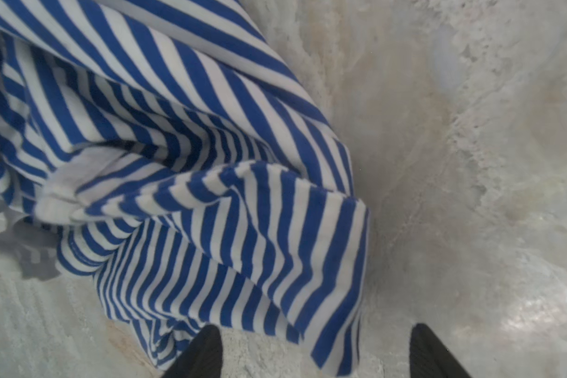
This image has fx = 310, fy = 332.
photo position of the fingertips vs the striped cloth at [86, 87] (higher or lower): lower
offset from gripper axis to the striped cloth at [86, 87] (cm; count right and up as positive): [-8.7, 5.8]
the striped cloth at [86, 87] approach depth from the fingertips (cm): 6.0
